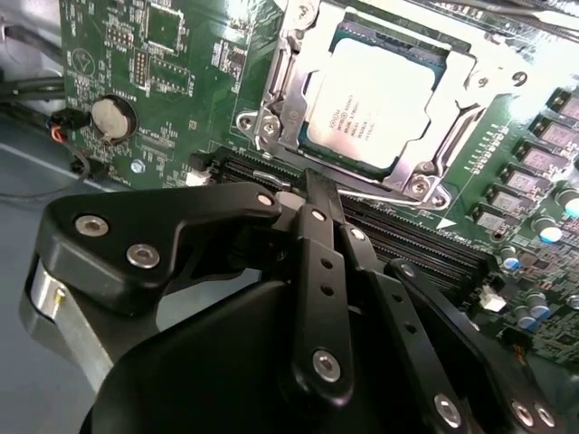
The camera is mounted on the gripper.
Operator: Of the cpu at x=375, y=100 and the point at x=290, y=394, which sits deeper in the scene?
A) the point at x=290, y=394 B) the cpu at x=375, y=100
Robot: B)
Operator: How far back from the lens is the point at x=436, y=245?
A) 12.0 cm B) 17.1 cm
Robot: B)
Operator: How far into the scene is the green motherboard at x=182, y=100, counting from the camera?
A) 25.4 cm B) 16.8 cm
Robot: B)
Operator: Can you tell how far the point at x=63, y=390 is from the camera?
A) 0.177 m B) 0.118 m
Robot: B)
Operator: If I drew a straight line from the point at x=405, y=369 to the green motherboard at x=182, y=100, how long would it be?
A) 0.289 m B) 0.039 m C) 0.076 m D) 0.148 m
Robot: D)
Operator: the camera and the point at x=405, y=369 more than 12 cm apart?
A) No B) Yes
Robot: A)
